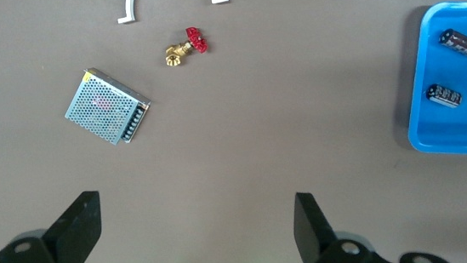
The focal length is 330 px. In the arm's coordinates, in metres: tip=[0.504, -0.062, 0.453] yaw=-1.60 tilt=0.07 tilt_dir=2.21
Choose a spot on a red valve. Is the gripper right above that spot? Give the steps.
Red valve: pixel (199, 43)
Spot straight below the gripper: (226, 86)
Gap right in the picture ≈ -0.043 m
Gap up in the picture ≈ 0.081 m
Picture right, in the arm's axes = (cos(yaw), sin(yaw)) = (cos(-1.60), sin(-1.60)) = (-0.029, -1.000)
Picture up, in the arm's axes = (-sin(yaw), cos(yaw)) = (1.000, -0.029)
Move = gap right × picture right + gap up × picture up = -0.043 × (-0.029, -1.000) + 0.081 × (1.000, -0.029) = (0.082, 0.041) m
Target = tip + move = (0.504, -0.062) + (0.082, 0.041) = (0.586, -0.021) m
Length of the move = √(0.082² + 0.041²) = 0.092 m
Lined up (within 0.02 m)? 0.092 ≥ 0.02, so no
